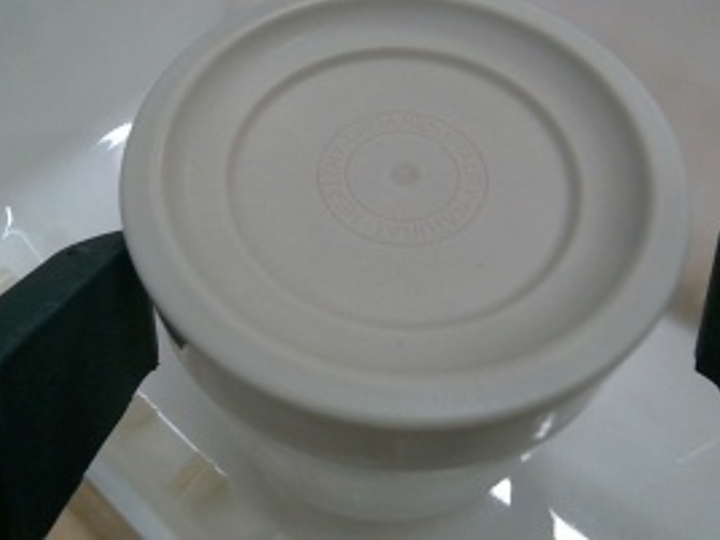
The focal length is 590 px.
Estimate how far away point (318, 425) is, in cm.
6.7
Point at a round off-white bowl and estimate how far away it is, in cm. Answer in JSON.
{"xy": [404, 181], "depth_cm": 8.8}
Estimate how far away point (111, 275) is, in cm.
7.7
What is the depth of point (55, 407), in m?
0.067
